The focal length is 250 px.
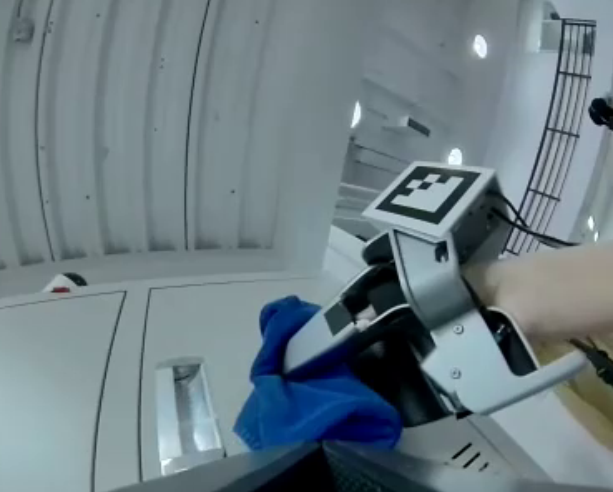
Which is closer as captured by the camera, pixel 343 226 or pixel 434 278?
pixel 434 278

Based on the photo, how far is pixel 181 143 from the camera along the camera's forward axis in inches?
47.24

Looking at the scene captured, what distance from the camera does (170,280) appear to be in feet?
1.091

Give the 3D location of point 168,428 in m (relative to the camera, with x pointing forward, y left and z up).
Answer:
(0.129, 0.097, -0.117)

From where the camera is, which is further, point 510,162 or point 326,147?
point 510,162

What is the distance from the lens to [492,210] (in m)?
0.153

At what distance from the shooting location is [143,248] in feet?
4.101

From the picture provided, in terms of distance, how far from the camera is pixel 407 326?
143mm

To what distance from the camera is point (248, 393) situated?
0.171 metres

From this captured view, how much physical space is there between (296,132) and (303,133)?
0.072m

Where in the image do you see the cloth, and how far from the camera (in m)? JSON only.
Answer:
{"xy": [303, 394], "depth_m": 0.142}

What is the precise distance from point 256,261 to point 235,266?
13.5 centimetres

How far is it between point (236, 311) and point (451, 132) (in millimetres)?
6491

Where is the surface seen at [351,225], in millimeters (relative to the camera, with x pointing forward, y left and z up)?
(4241, -743, 359)

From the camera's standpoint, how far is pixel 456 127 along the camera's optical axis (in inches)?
204.61

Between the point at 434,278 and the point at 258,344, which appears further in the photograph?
the point at 258,344

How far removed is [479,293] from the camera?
0.399ft

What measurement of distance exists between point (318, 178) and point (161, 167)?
2.547 ft
